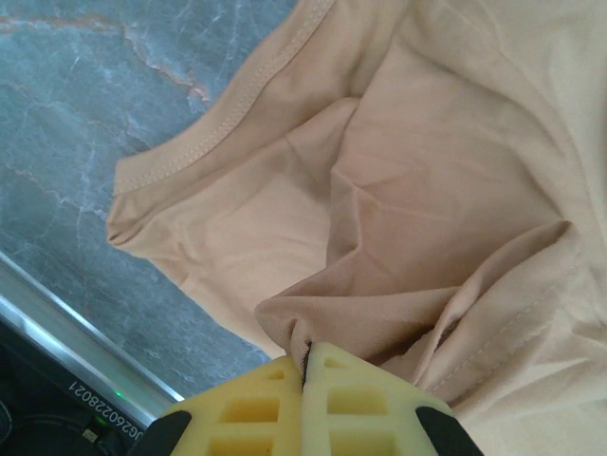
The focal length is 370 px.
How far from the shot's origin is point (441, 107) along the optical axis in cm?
15.6

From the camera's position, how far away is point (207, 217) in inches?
6.71

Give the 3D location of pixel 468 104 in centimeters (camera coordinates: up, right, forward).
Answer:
(5.2, 7.1, 15.5)

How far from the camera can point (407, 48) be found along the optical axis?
152 millimetres

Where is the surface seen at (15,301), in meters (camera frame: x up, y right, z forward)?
(-0.036, -0.141, 0.184)

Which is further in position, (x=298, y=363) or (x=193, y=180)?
(x=193, y=180)

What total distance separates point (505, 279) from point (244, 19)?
0.497ft

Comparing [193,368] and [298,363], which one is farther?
[193,368]

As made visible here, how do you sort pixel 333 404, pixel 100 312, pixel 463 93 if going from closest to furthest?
pixel 333 404, pixel 463 93, pixel 100 312

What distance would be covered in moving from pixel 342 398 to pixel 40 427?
0.613 feet

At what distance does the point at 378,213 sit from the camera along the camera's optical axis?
162mm

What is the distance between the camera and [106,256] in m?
0.18

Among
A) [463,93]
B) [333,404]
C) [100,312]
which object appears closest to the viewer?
[333,404]

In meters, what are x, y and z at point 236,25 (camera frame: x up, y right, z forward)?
(0.083, -0.025, 0.152)

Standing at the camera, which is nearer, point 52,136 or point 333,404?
point 333,404

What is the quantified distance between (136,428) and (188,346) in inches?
2.18

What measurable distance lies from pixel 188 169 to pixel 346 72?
0.08 m

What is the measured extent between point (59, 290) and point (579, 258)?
0.796 ft

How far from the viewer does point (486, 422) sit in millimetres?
180

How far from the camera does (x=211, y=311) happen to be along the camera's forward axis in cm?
18.0

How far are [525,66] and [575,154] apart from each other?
0.142 ft

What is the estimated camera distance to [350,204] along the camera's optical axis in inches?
6.22

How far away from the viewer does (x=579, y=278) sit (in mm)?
164
